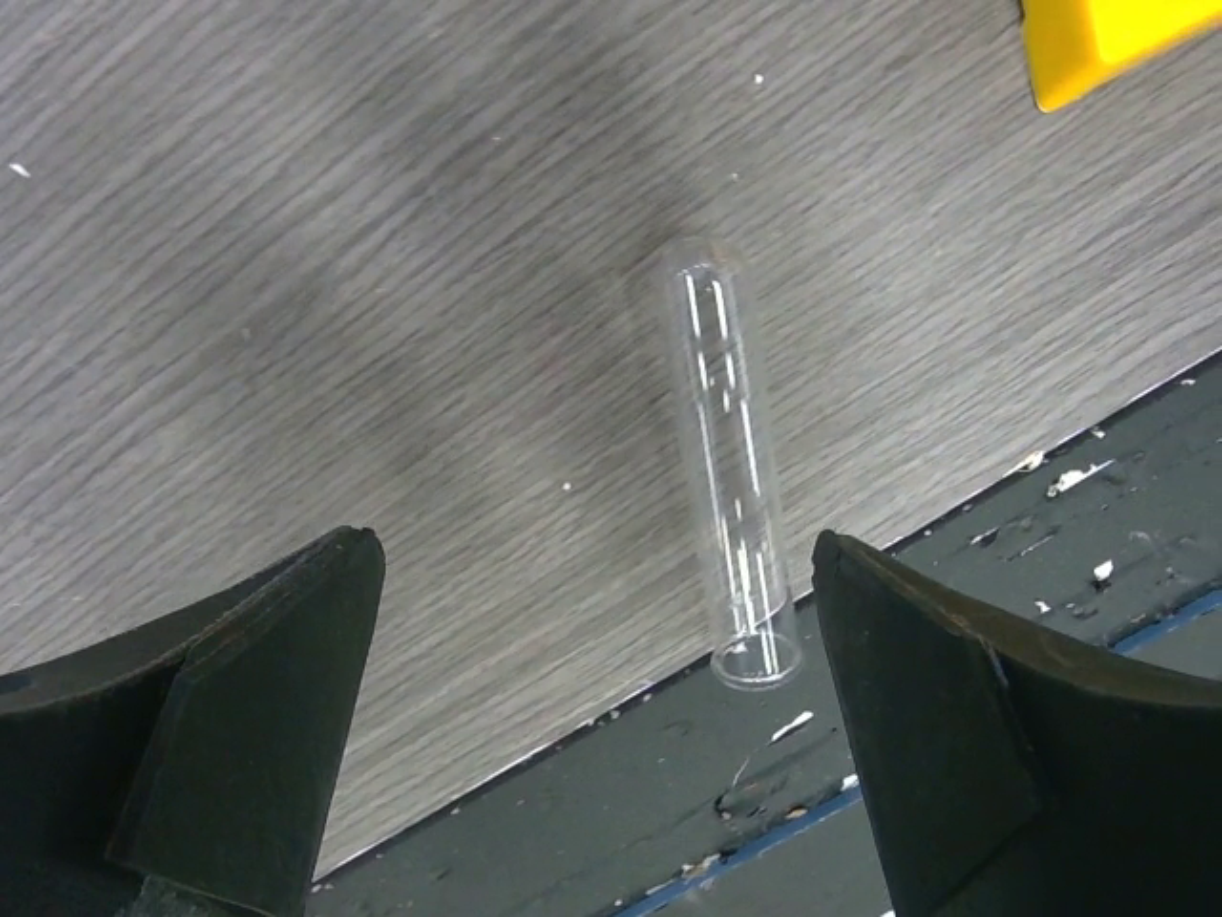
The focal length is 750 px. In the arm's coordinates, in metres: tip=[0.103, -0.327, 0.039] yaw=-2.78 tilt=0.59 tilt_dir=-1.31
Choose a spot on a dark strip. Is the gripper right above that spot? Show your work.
Dark strip: pixel (573, 822)
Going straight down, the gripper lands at: (589, 507)
Error right in the picture ≈ -0.004 m
Error up in the picture ≈ -0.094 m
Picture right, in the arm's axes = (cos(yaw), sin(yaw)) = (cos(-2.78), sin(-2.78)) = (-0.935, -0.354)
Picture up, in the arm's axes = (-sin(yaw), cos(yaw)) = (0.354, -0.935)
Move = error right · picture right + error up · picture up = -0.004 · (-0.935, -0.354) + (-0.094) · (0.354, -0.935) = (-0.030, 0.089) m
New position = tip + move = (0.103, -0.327) + (-0.030, 0.089) = (0.073, -0.238) m
Distance to move = √((-0.030)² + 0.089²) = 0.094 m
Lined up (within 0.02 m)? 0.094 ≥ 0.02, so no
